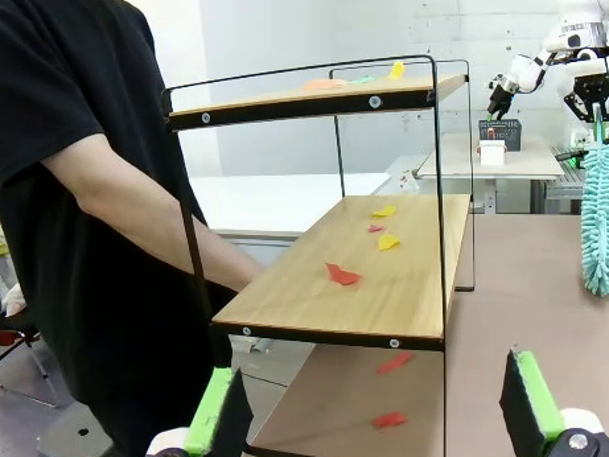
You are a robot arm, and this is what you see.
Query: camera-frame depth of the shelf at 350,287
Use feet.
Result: 1.4 feet
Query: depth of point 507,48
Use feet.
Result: 10.2 feet
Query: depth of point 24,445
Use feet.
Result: 5.4 feet
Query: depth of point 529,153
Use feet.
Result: 6.7 feet
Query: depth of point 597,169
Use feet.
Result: 2.3 feet
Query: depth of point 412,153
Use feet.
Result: 11.9 feet
